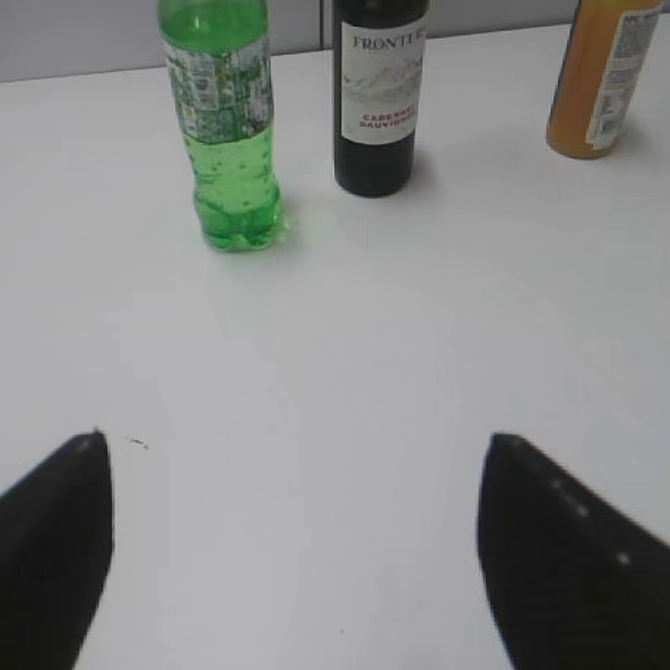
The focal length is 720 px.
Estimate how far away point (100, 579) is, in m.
0.113
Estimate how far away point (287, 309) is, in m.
0.471
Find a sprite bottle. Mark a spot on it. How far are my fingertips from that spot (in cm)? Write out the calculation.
Where the fingertips would meet: at (293, 490), depth: about 12.0 cm
Sprite bottle: at (224, 127), depth: about 43.0 cm
Forward = object depth - fingertip depth = 43.0 - 12.0 = 31.0 cm
Right of the fingertips: about -3.5 cm
Down from the fingertips: about -13.2 cm
Straight-line distance = sqrt(forward^2 + right^2 + down^2) = sqrt(31.0^2 + (-3.5)^2 + (-13.2)^2) = 33.9 cm
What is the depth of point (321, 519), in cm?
37.1
